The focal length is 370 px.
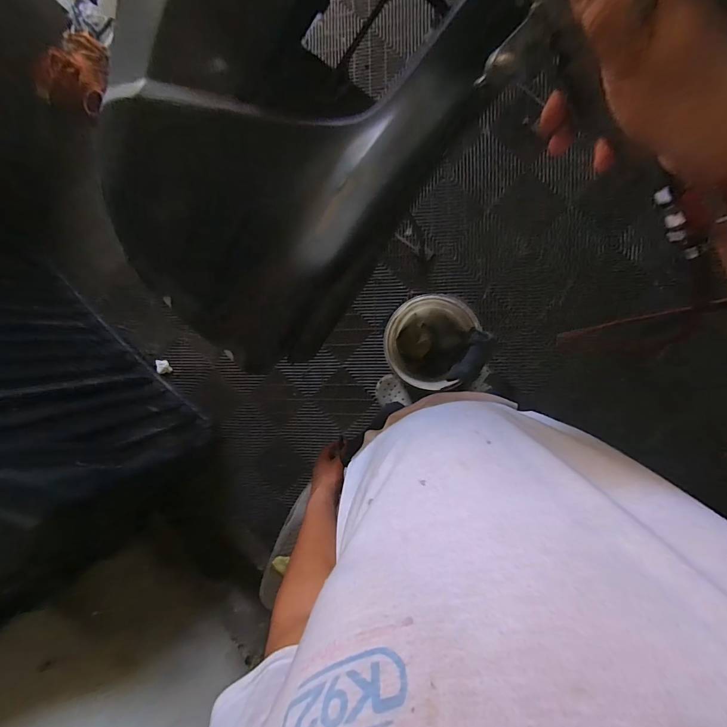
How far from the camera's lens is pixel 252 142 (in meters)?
0.513

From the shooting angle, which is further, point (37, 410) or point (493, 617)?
point (37, 410)

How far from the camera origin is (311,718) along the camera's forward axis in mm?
202

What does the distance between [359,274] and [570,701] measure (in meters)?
0.563

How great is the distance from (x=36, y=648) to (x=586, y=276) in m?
2.123

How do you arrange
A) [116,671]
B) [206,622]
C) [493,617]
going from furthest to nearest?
[206,622]
[116,671]
[493,617]

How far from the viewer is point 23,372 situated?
3.877ft

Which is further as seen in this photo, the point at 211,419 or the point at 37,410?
the point at 211,419

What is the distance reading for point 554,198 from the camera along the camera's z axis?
1242 millimetres

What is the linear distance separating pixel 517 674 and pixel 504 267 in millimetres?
1371

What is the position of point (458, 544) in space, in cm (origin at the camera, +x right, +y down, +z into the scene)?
(6.7, 12.7, 26.0)

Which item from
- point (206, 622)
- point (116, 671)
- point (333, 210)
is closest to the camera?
point (333, 210)

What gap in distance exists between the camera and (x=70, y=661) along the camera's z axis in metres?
1.219

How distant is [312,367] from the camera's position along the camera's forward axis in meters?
1.545

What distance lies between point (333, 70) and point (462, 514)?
20.53 inches

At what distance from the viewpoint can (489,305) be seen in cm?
140.7

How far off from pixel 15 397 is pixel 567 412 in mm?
1636

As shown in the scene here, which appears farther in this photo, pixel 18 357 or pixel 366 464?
pixel 18 357

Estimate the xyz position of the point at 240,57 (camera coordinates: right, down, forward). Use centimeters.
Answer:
(-15.5, -38.7, 46.5)

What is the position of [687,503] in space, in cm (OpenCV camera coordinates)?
(23.5, 10.2, 26.8)

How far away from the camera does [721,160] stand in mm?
211

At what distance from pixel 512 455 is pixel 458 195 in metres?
1.223

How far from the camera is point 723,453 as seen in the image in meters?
0.766
